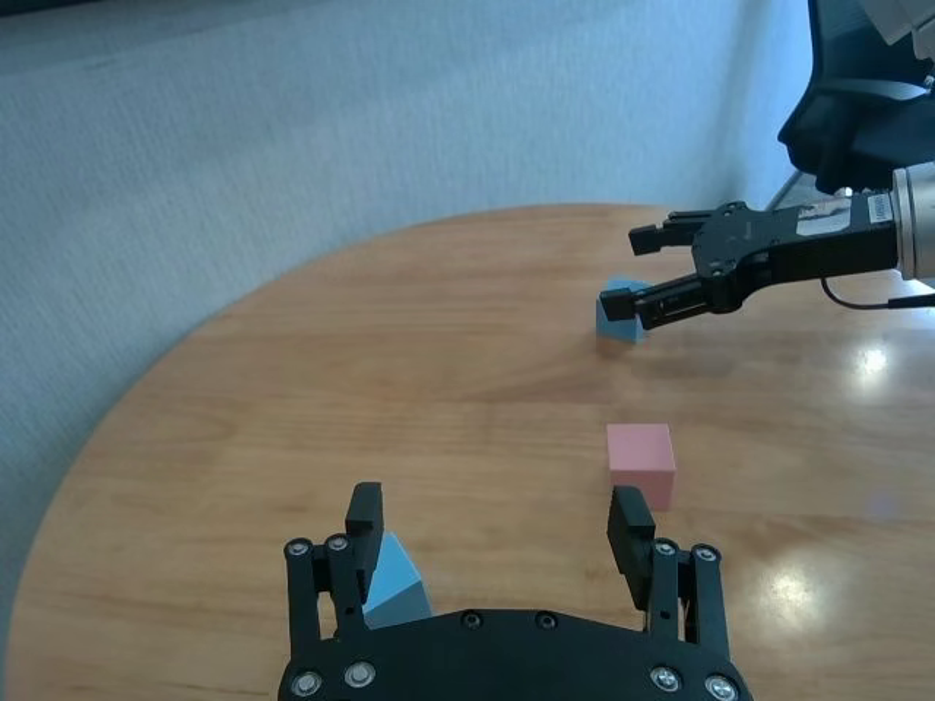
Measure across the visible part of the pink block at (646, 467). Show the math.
Real size ≈ 3.0 cm
Opposite edges: (609, 467), (675, 467)
Size in pixels = 675 - 609 = 66 px
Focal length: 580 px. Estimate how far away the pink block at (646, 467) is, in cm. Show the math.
Depth = focal length * real size / size in pixels = 580 * 3.0 / 66 = 26.4 cm
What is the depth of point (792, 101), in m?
1.94
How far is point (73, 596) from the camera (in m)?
0.29
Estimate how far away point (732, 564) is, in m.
0.26
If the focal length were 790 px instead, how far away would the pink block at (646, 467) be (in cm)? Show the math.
Depth = focal length * real size / size in pixels = 790 * 3.0 / 66 = 35.9 cm
